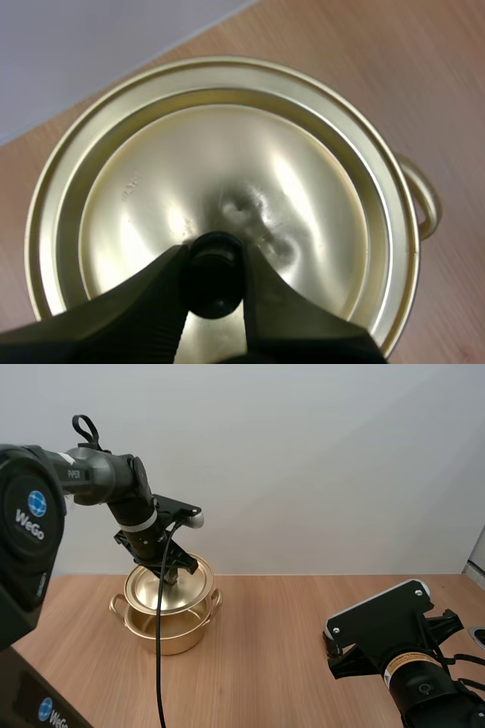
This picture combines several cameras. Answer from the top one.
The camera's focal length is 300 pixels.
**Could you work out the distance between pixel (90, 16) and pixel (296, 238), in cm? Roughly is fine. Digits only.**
26

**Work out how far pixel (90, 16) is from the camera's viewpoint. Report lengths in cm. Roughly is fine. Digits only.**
26

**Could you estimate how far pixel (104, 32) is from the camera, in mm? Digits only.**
255

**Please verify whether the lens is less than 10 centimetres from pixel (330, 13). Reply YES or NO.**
NO

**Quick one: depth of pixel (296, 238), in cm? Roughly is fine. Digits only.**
16

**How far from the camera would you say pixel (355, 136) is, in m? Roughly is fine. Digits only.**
0.15

